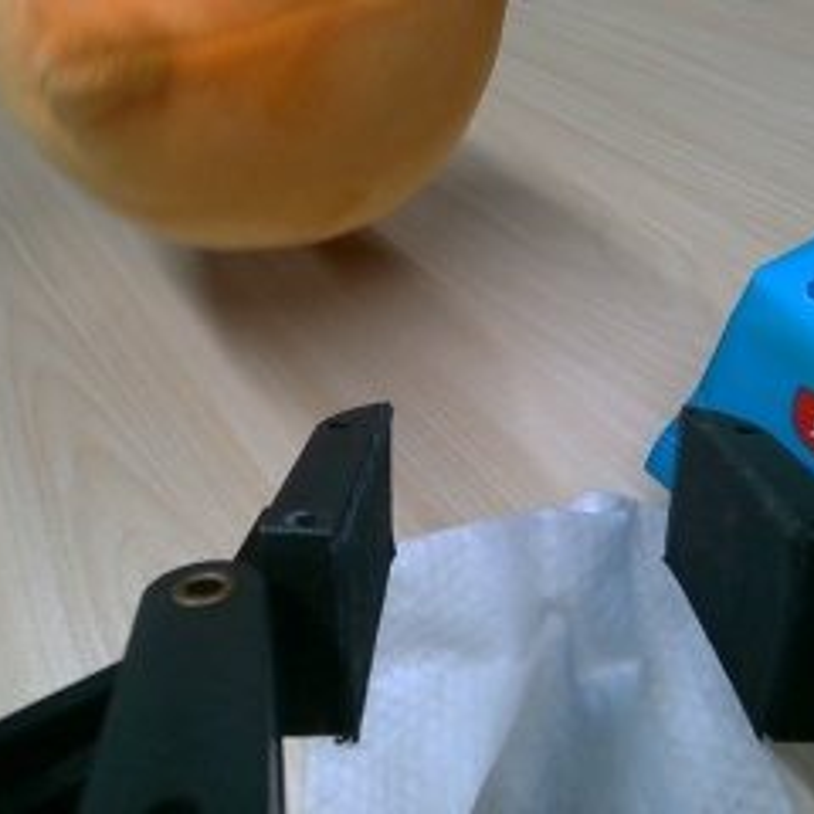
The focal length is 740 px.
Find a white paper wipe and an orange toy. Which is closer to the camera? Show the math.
White paper wipe: at (554, 703), depth: about 11.3 cm
Orange toy: at (252, 120), depth: about 16.6 cm
Depths: 11.3 < 16.6
Closer: white paper wipe
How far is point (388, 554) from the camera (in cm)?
10.9
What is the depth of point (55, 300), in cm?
26.1
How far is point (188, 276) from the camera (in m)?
0.262
